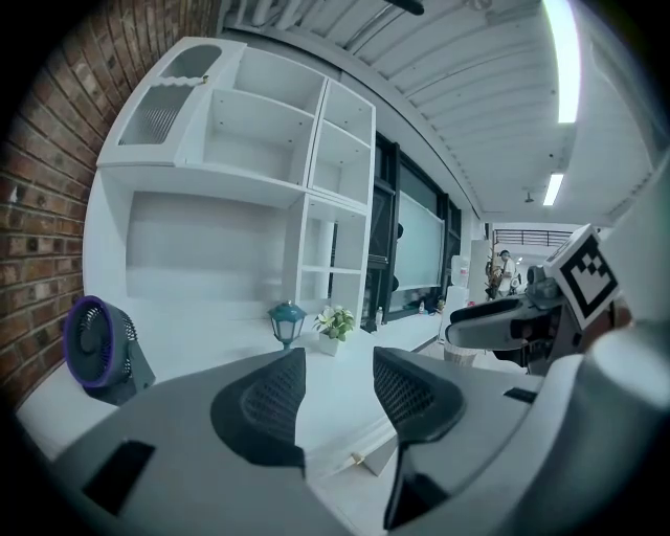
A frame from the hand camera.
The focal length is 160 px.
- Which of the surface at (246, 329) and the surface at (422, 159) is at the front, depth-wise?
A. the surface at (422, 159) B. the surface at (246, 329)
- B. the surface at (246, 329)
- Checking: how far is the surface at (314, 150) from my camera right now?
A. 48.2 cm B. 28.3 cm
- A. 48.2 cm
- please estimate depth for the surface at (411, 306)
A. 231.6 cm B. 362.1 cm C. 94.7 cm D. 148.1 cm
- A. 231.6 cm
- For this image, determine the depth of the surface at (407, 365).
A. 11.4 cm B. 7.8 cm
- B. 7.8 cm
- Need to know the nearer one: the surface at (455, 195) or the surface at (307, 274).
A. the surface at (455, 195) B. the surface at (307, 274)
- B. the surface at (307, 274)
